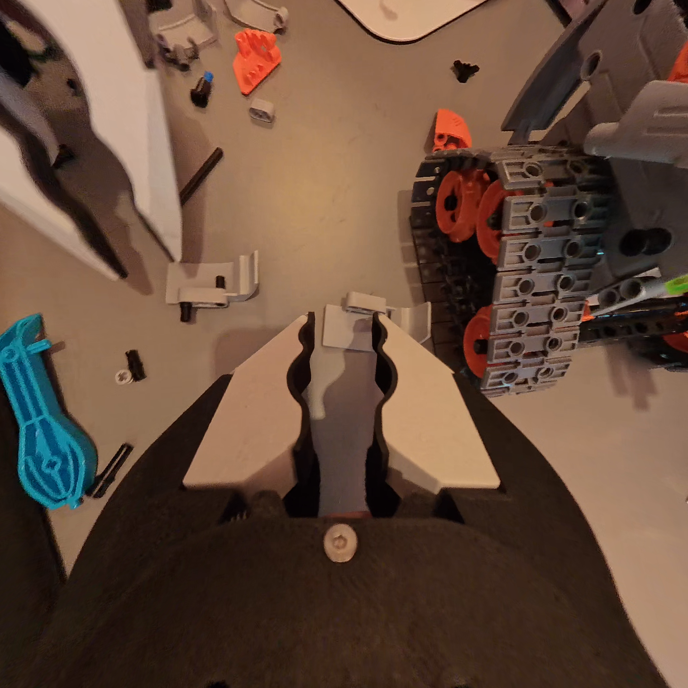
From the viewpoint of this photo, the spot at 32,525 is 12.6 cm away.
The segment joining the spot at 32,525 and the spot at 437,120 has a length of 30.2 cm.
The spot at 504,183 and the spot at 319,395 are 11.9 cm apart.
Along the camera's viewing axis, the spot at 290,241 is 17.2 cm out.
Seen from the camera, the spot at 319,395 lies at a depth of 15.4 cm.
